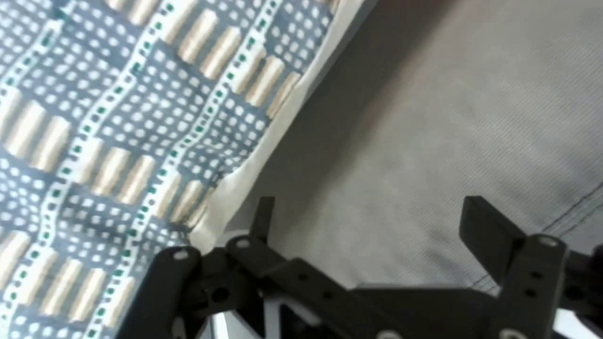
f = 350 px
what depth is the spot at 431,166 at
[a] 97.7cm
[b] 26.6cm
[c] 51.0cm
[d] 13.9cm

b

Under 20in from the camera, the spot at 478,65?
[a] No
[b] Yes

b

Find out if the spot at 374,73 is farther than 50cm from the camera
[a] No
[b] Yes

a

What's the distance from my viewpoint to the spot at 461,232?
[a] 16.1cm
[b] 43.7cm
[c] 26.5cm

a

